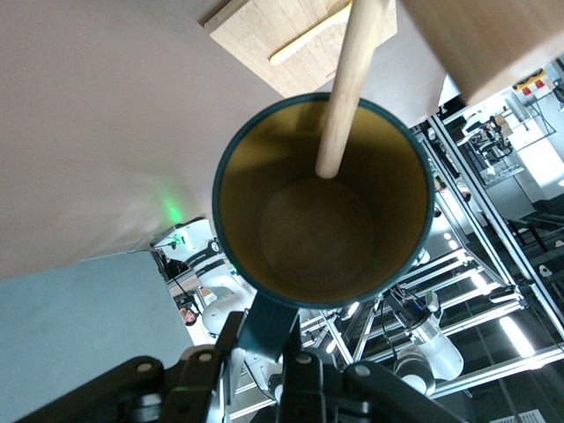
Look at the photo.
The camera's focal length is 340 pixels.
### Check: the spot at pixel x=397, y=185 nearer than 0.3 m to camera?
Yes.

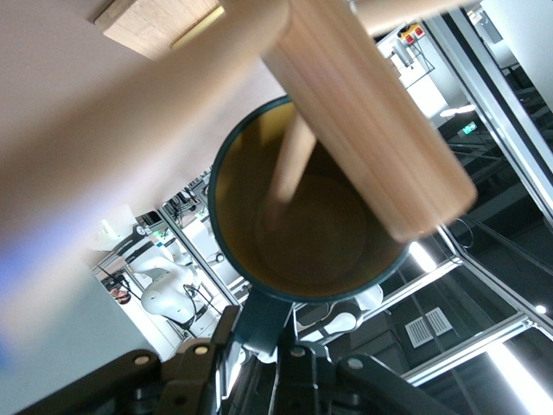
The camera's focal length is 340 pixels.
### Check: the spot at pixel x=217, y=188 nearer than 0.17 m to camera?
Yes.

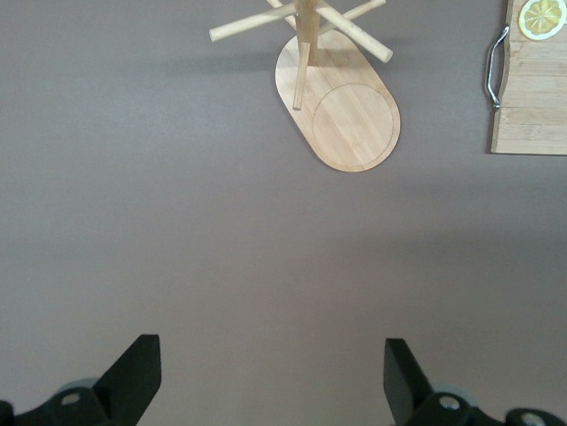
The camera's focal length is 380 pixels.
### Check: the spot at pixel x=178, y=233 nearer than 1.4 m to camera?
Yes.

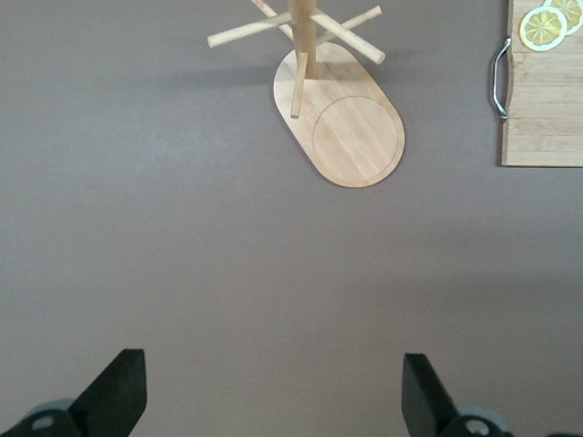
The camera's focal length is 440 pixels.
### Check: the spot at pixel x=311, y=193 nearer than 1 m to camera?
Yes.

